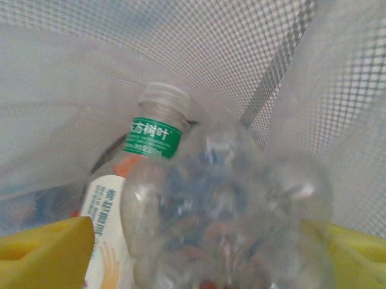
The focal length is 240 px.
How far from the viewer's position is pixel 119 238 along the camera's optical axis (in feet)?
0.474

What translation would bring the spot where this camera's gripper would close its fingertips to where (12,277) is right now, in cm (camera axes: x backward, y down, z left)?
(3.9, -0.2, 4.3)

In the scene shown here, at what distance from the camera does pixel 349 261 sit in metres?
0.064

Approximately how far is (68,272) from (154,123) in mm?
116

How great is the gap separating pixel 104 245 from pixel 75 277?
0.064 m

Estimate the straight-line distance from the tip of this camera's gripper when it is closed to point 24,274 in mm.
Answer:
56

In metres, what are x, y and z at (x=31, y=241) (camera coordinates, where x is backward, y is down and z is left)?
(-0.072, 0.030, 0.049)

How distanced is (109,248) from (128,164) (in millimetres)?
54

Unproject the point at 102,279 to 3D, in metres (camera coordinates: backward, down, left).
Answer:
(-0.140, 0.080, 0.054)

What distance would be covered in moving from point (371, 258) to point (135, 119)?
15.7 centimetres

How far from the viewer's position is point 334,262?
70mm

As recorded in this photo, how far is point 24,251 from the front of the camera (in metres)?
0.073

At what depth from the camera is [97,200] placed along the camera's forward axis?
15.2 cm

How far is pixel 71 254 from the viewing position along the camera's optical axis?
0.262 feet

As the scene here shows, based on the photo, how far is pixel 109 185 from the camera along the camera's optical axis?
154 mm

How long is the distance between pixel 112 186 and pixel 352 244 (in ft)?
0.425

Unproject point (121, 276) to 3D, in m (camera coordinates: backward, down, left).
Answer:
(-0.140, 0.079, 0.042)

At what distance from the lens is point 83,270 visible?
8.7cm

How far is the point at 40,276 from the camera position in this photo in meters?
0.064
